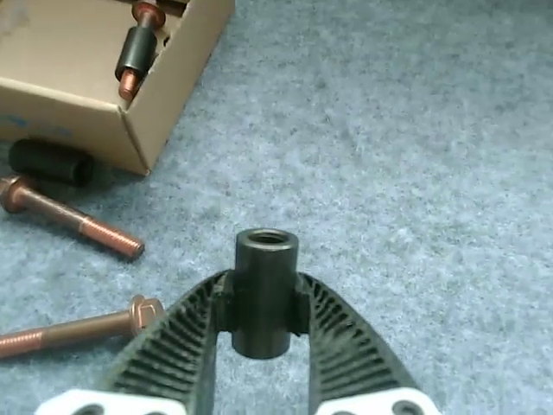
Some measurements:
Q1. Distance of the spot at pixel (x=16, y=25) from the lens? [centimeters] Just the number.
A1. 25.1

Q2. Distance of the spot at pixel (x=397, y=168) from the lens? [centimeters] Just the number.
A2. 21.9

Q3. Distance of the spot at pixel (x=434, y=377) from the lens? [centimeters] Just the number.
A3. 16.8

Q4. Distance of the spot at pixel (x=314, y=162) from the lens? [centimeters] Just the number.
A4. 21.7

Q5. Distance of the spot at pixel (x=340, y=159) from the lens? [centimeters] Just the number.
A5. 21.9

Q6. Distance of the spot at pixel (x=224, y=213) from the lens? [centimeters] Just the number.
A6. 19.9

